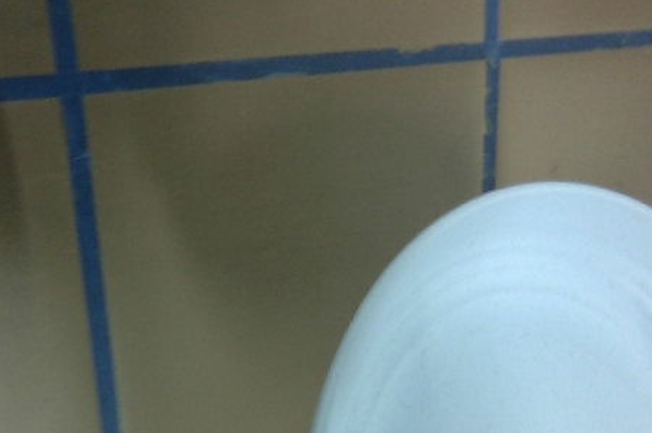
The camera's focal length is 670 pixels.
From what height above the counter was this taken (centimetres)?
The camera is at 32.2 centimeters.

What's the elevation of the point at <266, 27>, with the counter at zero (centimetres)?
It's 0.0 centimeters up.

